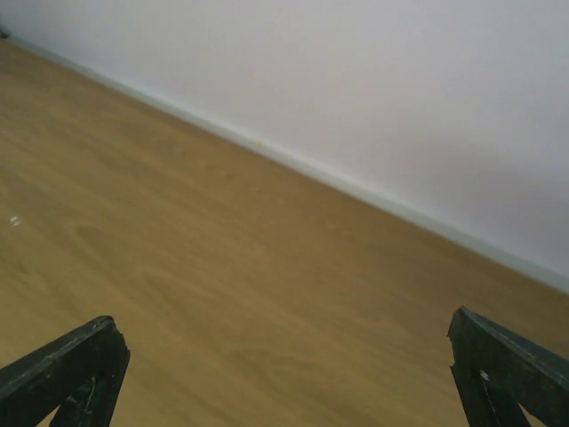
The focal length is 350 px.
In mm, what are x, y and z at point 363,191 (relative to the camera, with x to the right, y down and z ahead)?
(102, -30, 458)

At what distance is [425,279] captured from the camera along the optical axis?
37.8 centimetres

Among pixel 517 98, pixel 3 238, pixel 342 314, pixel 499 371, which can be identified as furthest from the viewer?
pixel 3 238

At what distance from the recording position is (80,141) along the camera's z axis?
0.509 metres

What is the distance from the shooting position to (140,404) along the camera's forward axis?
29.8 cm

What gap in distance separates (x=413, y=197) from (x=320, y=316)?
19.4 cm

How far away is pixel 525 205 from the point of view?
35.8 centimetres

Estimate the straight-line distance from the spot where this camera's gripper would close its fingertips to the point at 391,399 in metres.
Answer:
0.263

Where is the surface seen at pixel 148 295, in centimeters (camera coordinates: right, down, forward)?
(-14.3, 8.4, 36.1)

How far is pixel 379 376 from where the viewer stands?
31.6 centimetres

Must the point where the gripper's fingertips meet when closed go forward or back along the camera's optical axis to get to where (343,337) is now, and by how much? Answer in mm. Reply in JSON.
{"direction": "forward", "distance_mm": 242}

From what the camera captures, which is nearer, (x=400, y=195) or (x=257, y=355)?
(x=257, y=355)

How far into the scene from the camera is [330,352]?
32.9 centimetres

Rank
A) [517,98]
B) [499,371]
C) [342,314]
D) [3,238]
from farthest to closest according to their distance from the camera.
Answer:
1. [3,238]
2. [342,314]
3. [517,98]
4. [499,371]

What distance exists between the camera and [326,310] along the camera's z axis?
355 millimetres

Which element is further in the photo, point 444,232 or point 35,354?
point 444,232

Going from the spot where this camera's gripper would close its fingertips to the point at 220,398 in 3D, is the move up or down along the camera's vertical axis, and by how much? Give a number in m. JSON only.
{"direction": "down", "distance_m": 0.128}

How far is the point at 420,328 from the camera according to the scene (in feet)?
1.131

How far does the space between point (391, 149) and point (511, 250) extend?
0.602 ft

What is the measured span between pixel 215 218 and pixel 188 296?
0.342 ft

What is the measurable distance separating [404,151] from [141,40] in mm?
410

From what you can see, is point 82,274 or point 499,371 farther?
point 82,274

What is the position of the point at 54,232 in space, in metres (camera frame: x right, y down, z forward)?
(-0.273, 0.021, 0.408)

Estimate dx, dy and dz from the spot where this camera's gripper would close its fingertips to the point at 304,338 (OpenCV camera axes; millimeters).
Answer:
(18, 87, 241)

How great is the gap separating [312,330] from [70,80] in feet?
1.973

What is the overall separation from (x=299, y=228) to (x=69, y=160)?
0.339 m

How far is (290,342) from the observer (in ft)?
1.094
